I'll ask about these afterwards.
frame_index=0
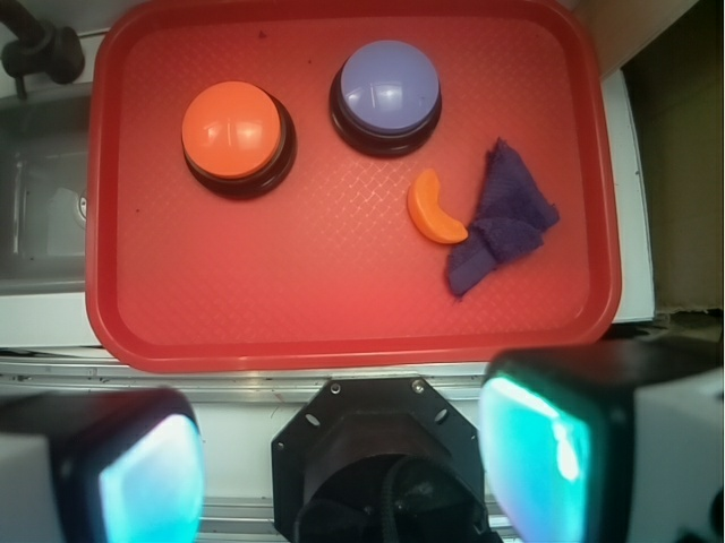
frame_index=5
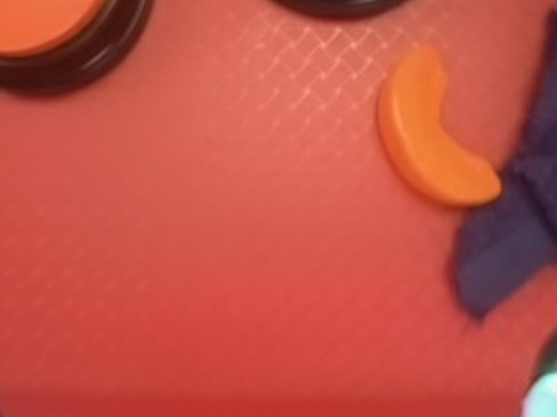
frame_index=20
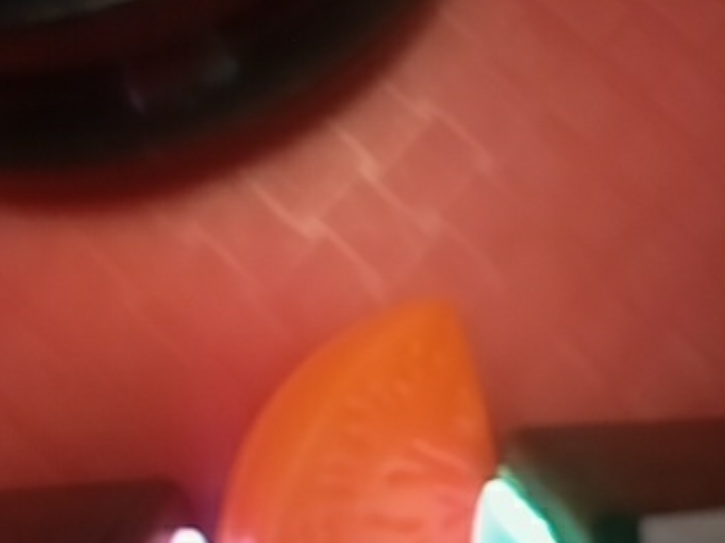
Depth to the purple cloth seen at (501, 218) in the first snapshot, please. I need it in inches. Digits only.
10.7
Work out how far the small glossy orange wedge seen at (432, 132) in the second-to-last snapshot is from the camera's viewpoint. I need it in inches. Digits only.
9.4
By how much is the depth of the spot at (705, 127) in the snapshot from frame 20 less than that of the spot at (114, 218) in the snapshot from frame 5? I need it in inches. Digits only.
7.1
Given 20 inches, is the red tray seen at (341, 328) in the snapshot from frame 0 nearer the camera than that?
Yes.
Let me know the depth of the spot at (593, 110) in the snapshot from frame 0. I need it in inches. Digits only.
11.4
